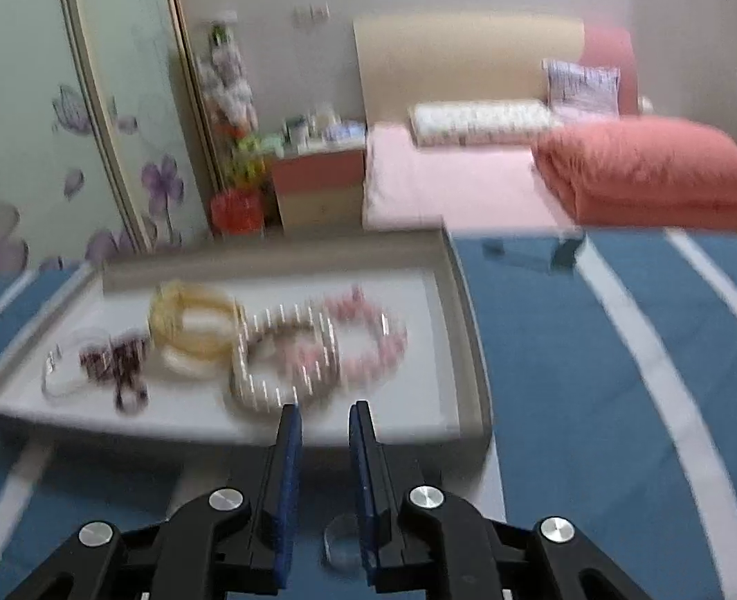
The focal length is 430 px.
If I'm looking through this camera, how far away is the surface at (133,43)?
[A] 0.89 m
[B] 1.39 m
B
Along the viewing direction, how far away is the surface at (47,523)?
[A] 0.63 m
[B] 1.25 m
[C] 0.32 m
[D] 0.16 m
D
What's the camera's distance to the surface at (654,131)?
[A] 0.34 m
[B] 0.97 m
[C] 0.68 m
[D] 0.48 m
B
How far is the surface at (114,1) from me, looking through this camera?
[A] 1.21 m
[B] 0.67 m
A
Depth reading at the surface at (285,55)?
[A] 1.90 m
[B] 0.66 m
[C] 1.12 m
A
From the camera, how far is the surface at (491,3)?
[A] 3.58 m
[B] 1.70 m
B
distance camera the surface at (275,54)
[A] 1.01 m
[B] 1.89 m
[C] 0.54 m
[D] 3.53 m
B
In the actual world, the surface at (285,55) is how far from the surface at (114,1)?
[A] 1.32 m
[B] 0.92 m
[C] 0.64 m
B
